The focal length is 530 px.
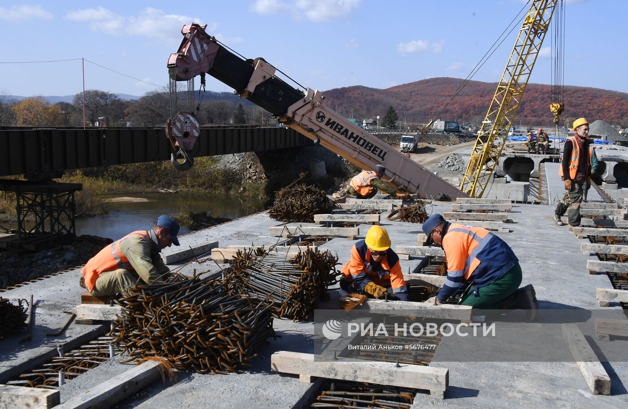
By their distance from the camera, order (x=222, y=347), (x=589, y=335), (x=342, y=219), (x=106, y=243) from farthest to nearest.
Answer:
(x=106, y=243), (x=342, y=219), (x=589, y=335), (x=222, y=347)

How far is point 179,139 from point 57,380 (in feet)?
25.0

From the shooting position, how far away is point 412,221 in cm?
1285

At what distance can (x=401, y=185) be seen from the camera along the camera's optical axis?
1725 centimetres

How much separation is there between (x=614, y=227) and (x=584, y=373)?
28.4ft

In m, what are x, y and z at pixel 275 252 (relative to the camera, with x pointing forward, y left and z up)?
(8.33, 0.61, -0.75)

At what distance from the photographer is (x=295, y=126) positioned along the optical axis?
15477mm

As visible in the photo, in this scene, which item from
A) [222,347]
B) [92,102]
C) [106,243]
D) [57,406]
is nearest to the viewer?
[57,406]

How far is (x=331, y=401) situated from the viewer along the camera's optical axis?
439 cm

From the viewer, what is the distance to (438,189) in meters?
17.6

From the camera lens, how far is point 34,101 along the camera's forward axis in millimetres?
65875

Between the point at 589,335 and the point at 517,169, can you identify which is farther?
the point at 517,169

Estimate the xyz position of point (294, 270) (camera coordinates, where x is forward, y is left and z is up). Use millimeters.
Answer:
(6246, 235, -781)

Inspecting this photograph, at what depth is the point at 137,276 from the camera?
6.21 m

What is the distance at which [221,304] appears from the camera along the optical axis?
4910 millimetres

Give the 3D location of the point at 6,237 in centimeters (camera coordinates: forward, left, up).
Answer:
(2152, 1248, -135)

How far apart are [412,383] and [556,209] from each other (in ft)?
30.1

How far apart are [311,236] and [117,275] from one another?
5.78 metres

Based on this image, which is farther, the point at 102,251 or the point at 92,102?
the point at 92,102

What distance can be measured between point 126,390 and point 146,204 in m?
33.1

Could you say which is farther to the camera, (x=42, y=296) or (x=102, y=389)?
(x=42, y=296)

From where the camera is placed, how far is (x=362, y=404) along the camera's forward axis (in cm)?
439

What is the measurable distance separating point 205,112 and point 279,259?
70.0m
